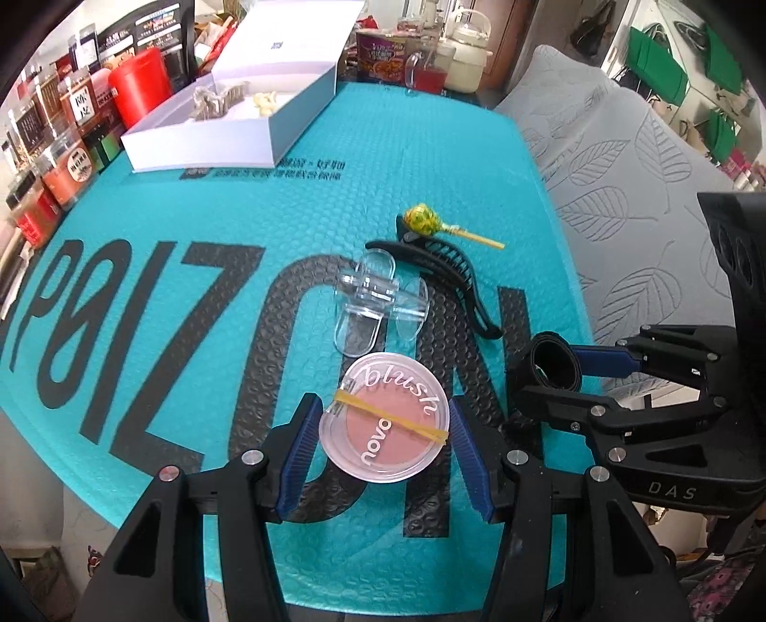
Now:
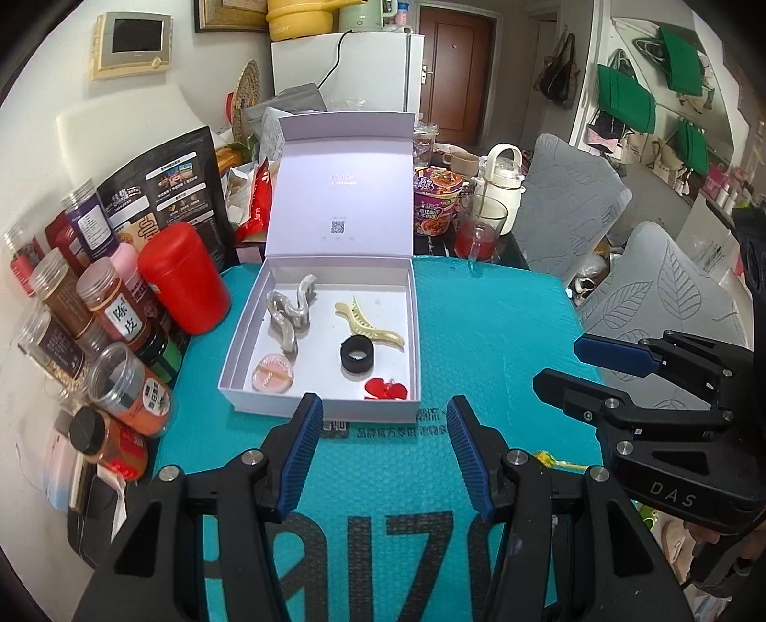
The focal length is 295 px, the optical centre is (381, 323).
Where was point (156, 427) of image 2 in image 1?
[71, 193]
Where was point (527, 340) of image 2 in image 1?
[449, 139]
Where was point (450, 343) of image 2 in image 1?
[352, 125]
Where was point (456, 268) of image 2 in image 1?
[392, 90]
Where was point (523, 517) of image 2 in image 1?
on the gripper
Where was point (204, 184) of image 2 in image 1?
[179, 26]
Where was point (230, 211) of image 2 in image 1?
[197, 48]
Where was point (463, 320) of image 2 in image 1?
[377, 115]
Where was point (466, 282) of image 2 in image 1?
[396, 97]
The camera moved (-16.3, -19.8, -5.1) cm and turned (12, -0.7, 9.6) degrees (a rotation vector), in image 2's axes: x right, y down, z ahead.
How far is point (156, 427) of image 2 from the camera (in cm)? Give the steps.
Match in image 1: (71, 193)
Lens distortion: too large to triangulate
Depth by eye ≈ 27.9 cm
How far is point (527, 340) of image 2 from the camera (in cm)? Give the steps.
Match in image 1: (449, 139)
Lens distortion: too large to triangulate
Depth by eye ≈ 40.0 cm
